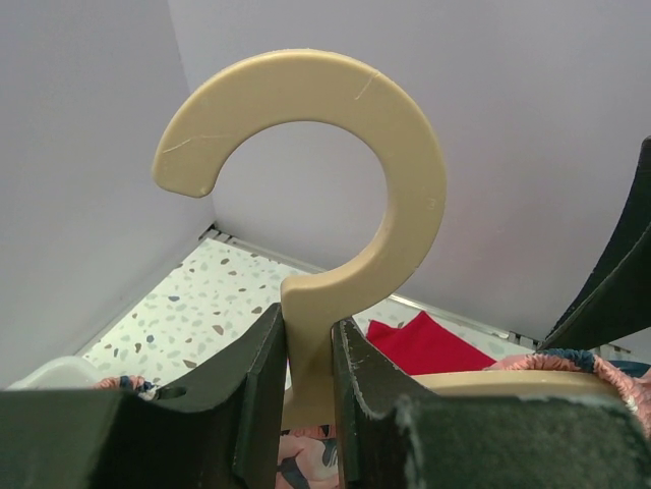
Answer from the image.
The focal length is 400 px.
A string stretched from the spot at pixel <557, 303> to the spot at pixel <619, 166> would measure 25 centimeters.
Of the spot at pixel <557, 303> and the spot at pixel <340, 295>, nearest the camera position is the spot at pixel <340, 295>.
Of the spot at pixel <361, 198> and the spot at pixel <367, 112>, the more remote from the camera is the spot at pixel <361, 198>.
Seen from the camera, the spot at pixel <450, 319> lies at a depth of 72 centimeters.
The spot at pixel <218, 266> lies at a distance from the spot at pixel <340, 295> of about 71 centimeters.
Measured from the camera, the spot at pixel <619, 166> is 48 centimeters away.
Measured from the camera, the spot at pixel <218, 266> is 79 centimeters away.
